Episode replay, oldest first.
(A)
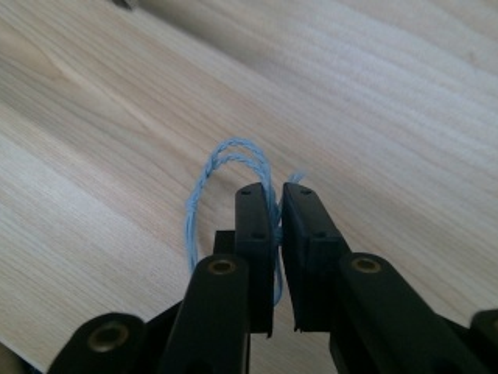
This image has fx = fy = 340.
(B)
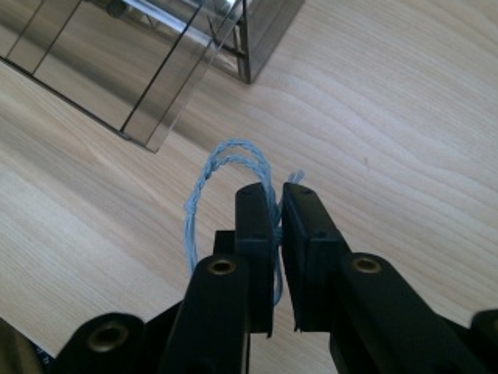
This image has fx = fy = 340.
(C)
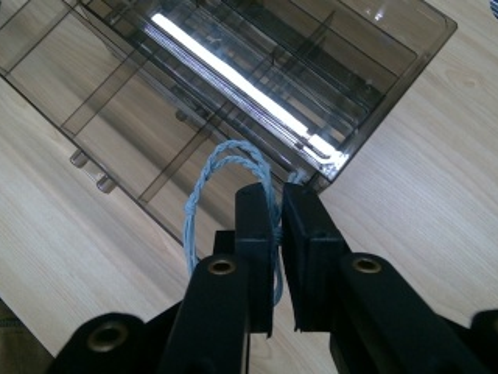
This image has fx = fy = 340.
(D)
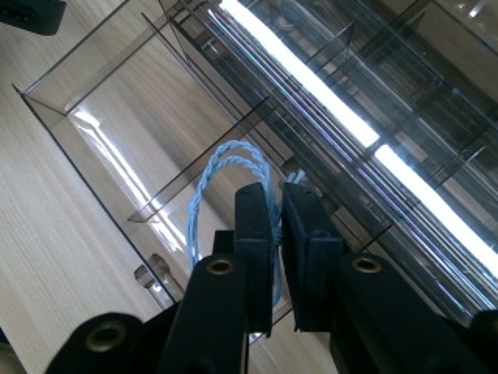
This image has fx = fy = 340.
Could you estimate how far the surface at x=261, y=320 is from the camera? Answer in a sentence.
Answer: The camera sees the surface at x=261, y=320 at a depth of 7.8 cm.
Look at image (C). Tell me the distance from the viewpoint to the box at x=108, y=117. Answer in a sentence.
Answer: The depth of the box at x=108, y=117 is 31.0 cm.
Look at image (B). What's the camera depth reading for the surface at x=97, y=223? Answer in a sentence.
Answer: The distance from the camera to the surface at x=97, y=223 is 22.8 cm.
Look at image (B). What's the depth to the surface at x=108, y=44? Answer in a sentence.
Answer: The range from the camera to the surface at x=108, y=44 is 24.6 cm.
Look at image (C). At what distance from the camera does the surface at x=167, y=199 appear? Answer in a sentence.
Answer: The surface at x=167, y=199 has a depth from the camera of 29.3 cm.
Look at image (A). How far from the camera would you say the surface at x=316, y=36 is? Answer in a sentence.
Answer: The range from the camera to the surface at x=316, y=36 is 15.1 cm.
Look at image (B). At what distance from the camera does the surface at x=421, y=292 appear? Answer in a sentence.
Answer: From the lens, the surface at x=421, y=292 is about 21.7 cm away.
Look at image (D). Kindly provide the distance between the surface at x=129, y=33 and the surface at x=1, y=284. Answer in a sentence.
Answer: The Euclidean distance from the surface at x=129, y=33 to the surface at x=1, y=284 measures 20.0 cm.
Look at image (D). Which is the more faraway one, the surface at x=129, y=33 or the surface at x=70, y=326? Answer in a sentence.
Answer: Given the surface at x=129, y=33 and the surface at x=70, y=326, the farther one from the lens is the surface at x=70, y=326.
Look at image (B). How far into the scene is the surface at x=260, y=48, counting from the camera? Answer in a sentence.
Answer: The surface at x=260, y=48 sits 20.9 cm from the camera.
